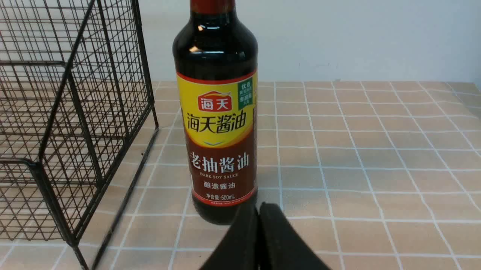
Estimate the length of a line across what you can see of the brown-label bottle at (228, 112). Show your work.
Real size ≈ 6.1 cm
Edges: (182, 112), (257, 112)
Apparent size = 257 - 182 = 75 px
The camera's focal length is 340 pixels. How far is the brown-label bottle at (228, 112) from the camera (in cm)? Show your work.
Distance from the camera = focal length × real size / apparent size = 340 × 6.1 / 75 = 27.7 cm
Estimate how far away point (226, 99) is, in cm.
25.4
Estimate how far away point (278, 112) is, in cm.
52.2
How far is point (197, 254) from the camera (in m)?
0.310
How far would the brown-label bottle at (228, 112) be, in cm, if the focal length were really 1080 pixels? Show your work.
Distance from the camera = focal length × real size / apparent size = 1080 × 6.1 / 75 = 87.8 cm
